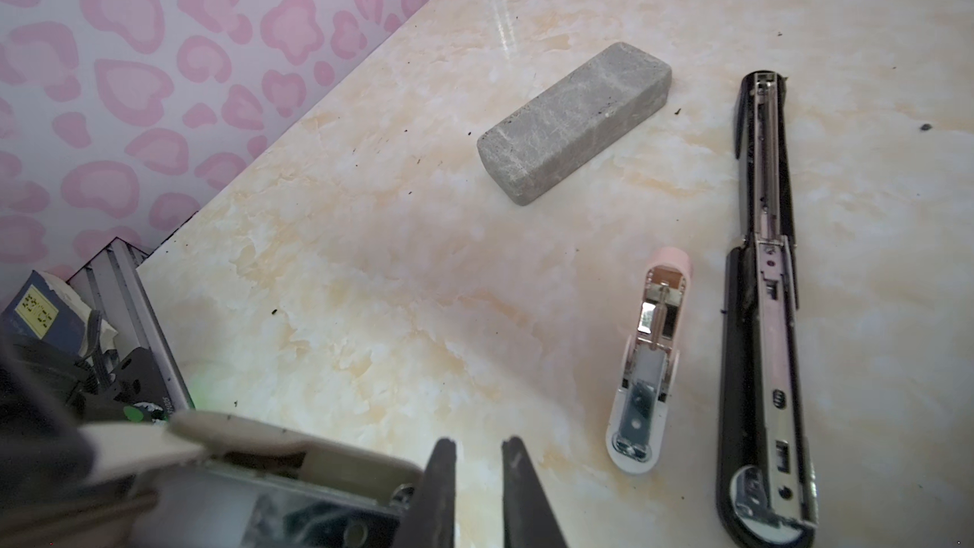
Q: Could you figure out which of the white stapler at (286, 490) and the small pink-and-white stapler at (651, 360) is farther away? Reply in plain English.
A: The small pink-and-white stapler.
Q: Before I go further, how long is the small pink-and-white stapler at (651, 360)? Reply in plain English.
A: Maybe 0.113 m.
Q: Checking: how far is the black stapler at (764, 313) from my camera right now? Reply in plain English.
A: I'd estimate 0.203 m.
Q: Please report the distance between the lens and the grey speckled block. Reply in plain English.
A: 0.302 m.
